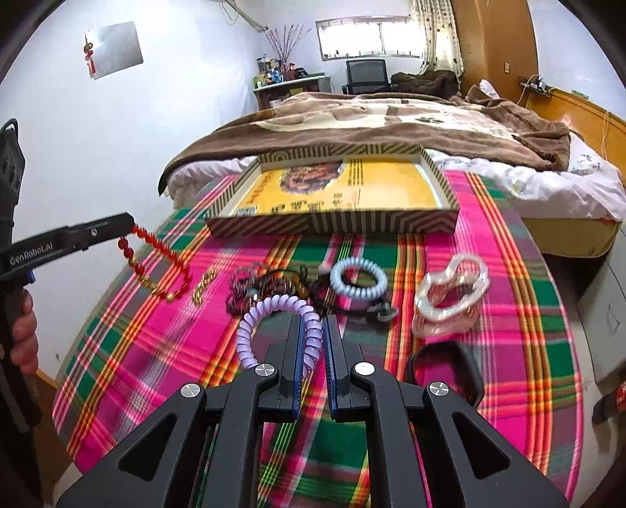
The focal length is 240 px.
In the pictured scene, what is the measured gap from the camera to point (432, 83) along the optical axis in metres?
1.569

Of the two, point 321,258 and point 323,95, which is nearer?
point 321,258

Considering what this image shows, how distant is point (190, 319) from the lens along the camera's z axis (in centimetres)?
22.3

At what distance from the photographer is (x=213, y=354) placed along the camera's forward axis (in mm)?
191

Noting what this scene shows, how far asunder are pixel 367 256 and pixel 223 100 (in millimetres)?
2177

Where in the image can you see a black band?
[441,371]

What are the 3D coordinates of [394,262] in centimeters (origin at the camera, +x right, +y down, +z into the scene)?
(8.4, 0.0, 23.4)

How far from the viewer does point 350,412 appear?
0.218 feet

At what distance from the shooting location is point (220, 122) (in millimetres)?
1700

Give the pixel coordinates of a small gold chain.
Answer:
(204, 287)

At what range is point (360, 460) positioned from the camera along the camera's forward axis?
114 mm

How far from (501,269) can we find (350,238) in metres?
0.177

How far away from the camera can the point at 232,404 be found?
60 mm

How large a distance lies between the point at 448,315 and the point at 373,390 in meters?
0.106

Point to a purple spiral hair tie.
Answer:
(274,313)

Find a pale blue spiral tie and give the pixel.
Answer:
(358, 283)

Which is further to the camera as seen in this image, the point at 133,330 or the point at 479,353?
the point at 133,330

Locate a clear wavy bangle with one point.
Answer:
[450,296]

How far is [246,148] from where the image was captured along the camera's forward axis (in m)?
0.701

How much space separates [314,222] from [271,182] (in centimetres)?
19.1

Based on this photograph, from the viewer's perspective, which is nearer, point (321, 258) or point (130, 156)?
point (321, 258)

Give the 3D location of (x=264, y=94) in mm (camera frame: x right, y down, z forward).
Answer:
(-506, -1826, 2124)
